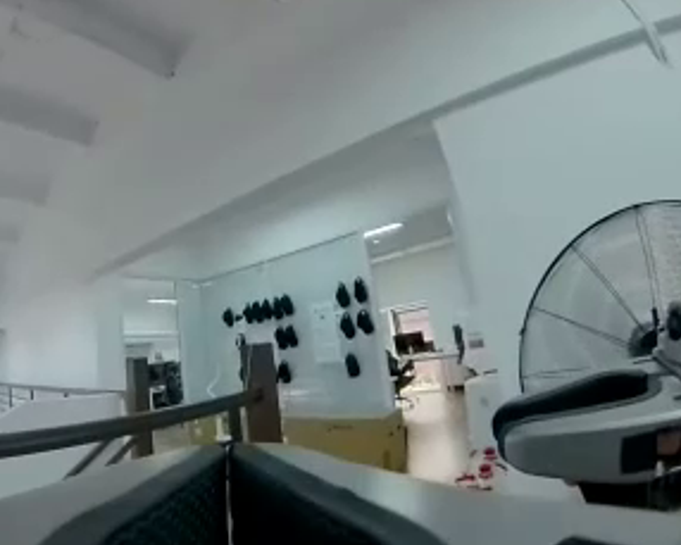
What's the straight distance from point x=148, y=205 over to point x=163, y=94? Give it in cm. 99.9 centimetres
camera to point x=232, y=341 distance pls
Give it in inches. 175.9 inches
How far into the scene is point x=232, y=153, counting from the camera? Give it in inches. 83.3 inches
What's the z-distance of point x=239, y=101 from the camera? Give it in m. 2.132 metres
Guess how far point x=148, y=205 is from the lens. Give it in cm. 247.5 centimetres
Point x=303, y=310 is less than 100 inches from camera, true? no
